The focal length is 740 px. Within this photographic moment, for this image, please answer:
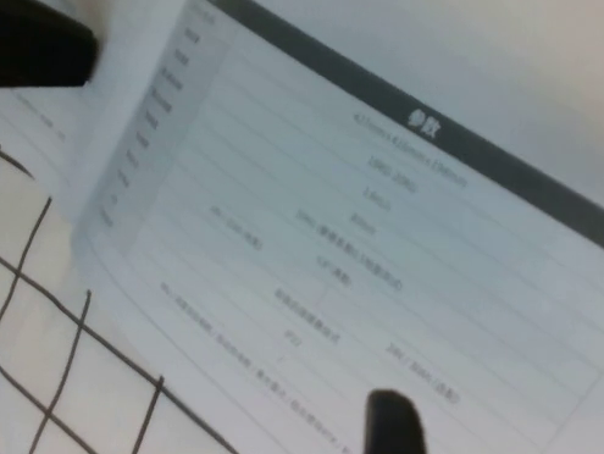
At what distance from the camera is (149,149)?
27.8 cm

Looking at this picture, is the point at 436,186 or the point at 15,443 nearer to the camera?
the point at 436,186

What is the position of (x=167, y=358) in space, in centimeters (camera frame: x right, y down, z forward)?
(-4.9, 4.8, 26.7)

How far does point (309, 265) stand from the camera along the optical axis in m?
0.233

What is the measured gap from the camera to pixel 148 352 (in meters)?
0.274

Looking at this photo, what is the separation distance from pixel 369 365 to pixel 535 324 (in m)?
0.050

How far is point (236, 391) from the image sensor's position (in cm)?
24.8

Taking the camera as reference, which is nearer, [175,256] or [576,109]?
[576,109]

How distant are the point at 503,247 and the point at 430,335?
32 millimetres

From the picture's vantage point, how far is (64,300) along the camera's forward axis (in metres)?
0.313

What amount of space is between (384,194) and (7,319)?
0.207m

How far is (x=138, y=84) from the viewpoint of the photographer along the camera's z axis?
284 mm

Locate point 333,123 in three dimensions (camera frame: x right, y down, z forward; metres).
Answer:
(0.010, -0.032, 0.231)

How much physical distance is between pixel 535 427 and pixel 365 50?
4.62 inches

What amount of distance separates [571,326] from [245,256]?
10.6 centimetres

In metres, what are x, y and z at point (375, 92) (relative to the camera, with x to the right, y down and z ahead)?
(0.022, -0.040, 0.224)

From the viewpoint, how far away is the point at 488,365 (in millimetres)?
198

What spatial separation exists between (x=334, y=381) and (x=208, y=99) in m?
0.108

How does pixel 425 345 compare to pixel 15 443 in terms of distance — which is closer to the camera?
pixel 425 345

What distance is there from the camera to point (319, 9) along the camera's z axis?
23.7 cm

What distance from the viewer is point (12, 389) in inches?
13.15
